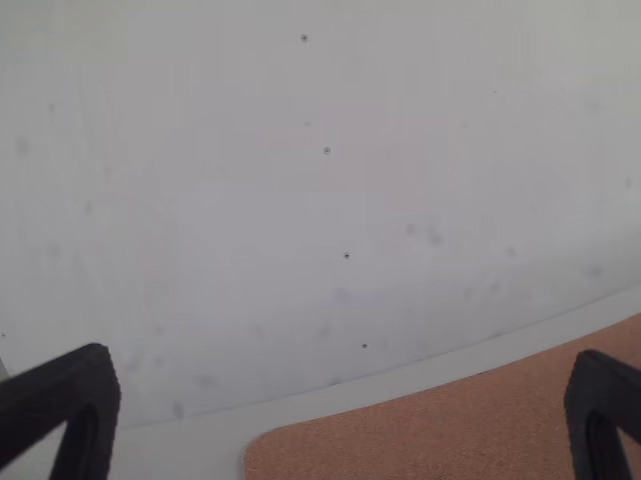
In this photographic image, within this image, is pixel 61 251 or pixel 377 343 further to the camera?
pixel 377 343

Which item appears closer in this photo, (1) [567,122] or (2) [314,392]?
(2) [314,392]

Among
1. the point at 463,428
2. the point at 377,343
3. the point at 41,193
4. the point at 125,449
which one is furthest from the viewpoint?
the point at 377,343

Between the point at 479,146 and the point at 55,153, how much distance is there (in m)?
0.484

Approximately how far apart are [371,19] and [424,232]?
25.5 cm

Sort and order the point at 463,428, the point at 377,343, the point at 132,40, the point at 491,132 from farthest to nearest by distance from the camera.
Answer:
the point at 377,343
the point at 491,132
the point at 132,40
the point at 463,428

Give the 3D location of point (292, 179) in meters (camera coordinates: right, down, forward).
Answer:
(-0.056, -0.075, 0.590)

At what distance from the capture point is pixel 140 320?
614mm

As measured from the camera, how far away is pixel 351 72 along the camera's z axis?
0.557m

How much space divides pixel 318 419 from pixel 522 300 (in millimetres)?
369

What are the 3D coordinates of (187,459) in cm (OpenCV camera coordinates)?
(-13.8, 18.4, 43.5)

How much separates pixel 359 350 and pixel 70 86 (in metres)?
0.473

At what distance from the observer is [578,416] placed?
0.088 metres

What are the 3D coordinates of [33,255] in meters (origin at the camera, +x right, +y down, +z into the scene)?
(-0.370, 0.007, 0.558)

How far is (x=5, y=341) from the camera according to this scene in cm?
58.8

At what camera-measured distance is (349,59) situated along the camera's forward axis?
55.2 centimetres

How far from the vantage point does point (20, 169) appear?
1.702 ft

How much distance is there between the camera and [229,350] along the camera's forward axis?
65.1cm

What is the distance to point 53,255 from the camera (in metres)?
0.564

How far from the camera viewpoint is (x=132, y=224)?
1.876 feet

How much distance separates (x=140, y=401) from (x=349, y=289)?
312 mm

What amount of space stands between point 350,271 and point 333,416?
0.218m

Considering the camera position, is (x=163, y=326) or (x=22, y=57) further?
(x=163, y=326)
